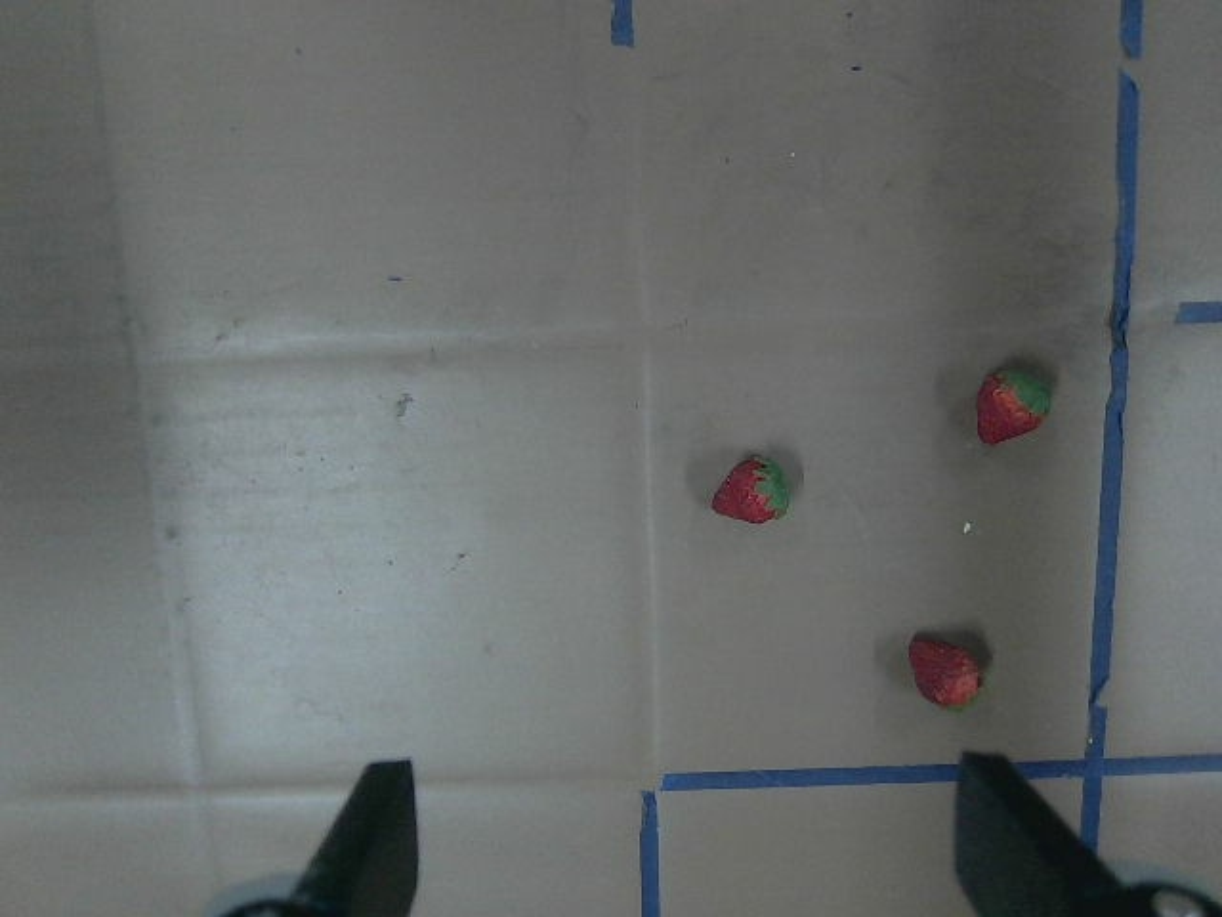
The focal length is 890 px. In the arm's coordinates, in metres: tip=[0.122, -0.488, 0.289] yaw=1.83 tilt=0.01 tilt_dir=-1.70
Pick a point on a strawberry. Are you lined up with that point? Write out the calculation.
Strawberry: at (753, 495)
Where the gripper would land: (648, 517)
Error right in the image ≈ 0.048 m
Error up in the image ≈ 0.015 m
Image right, in the arm's axes = (cos(yaw), sin(yaw)) = (cos(1.83), sin(1.83)) = (-0.256, 0.967)
Image up, in the arm's axes = (-sin(yaw), cos(yaw)) = (-0.967, -0.256)
Move = error right × image right + error up × image up = 0.048 × (-0.256, 0.967) + 0.015 × (-0.967, -0.256) = (-0.027, 0.043) m
Target = tip + move = (0.122, -0.488) + (-0.027, 0.043) = (0.095, -0.445) m
Length of the move = √((-0.027)² + 0.043²) = 0.051 m
Lined up (within 0.02 m)? 0.051 ≥ 0.02, so no
